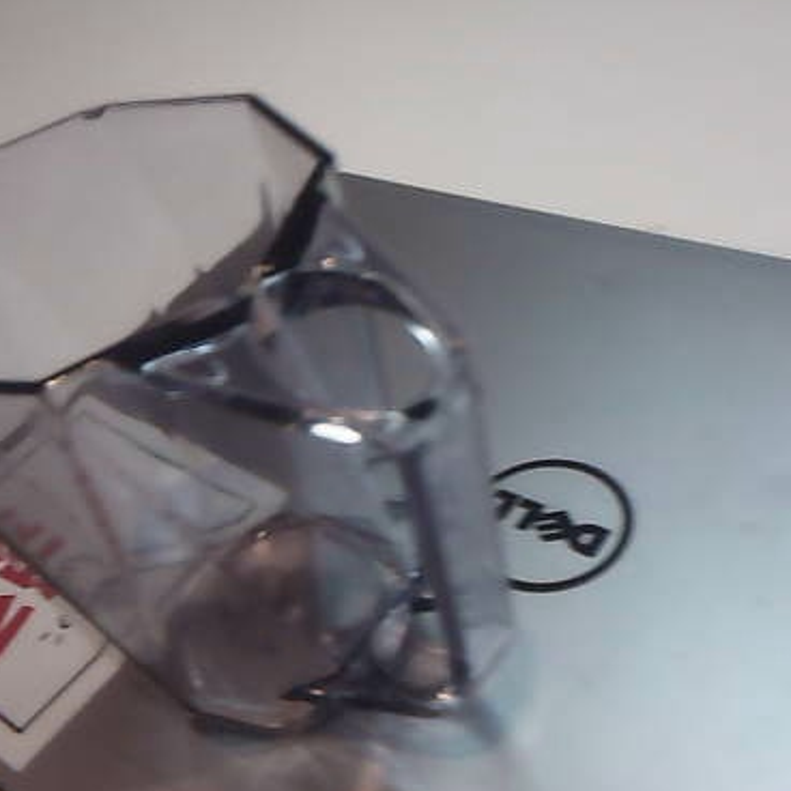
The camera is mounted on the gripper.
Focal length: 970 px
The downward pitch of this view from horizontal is 39°.
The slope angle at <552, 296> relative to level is 0°.
